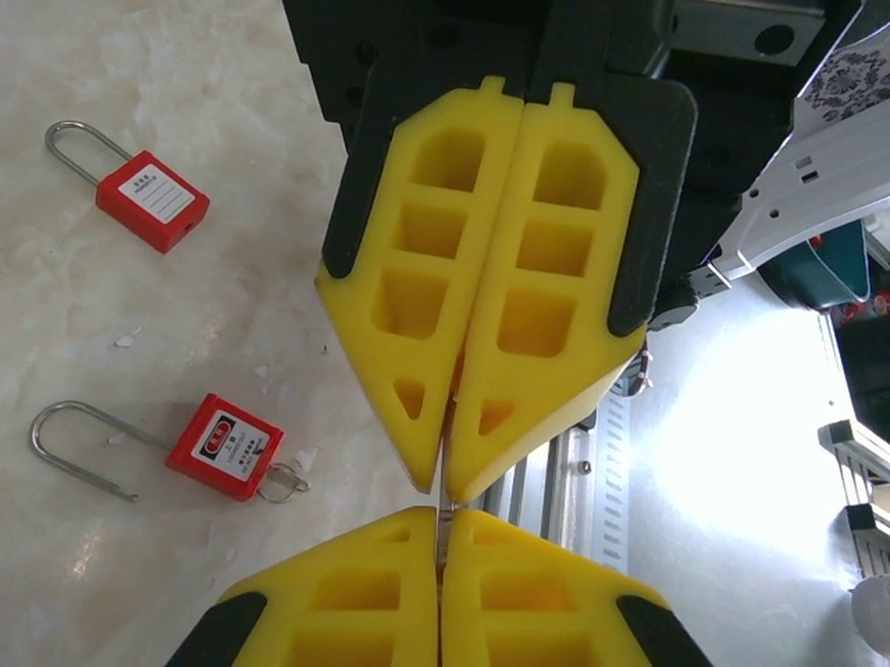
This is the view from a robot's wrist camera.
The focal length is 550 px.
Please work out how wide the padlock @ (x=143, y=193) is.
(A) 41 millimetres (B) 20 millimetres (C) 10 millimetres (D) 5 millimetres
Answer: (A) 41 millimetres
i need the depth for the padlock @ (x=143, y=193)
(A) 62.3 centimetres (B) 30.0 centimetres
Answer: (B) 30.0 centimetres
